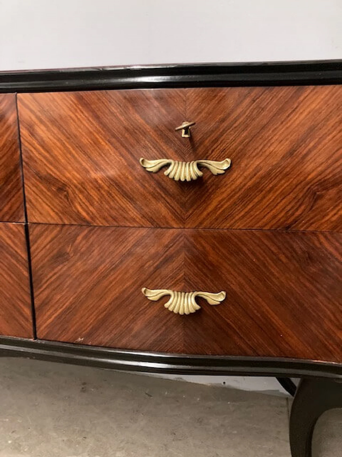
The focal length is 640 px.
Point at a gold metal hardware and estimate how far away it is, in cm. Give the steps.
Pixel: (185, 168)
Edge pixels: (141, 164), (228, 167)
Span in the image = √((228 − 141)² + (167 − 164)²) = 87 px
Physical span ≈ 13.7 cm
Distance = focal length × physical span ÷ span in the image = 640 × 13.7 ÷ 87 = 100.8 cm
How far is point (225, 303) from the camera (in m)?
1.056
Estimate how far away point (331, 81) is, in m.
0.964
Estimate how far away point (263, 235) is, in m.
1.024
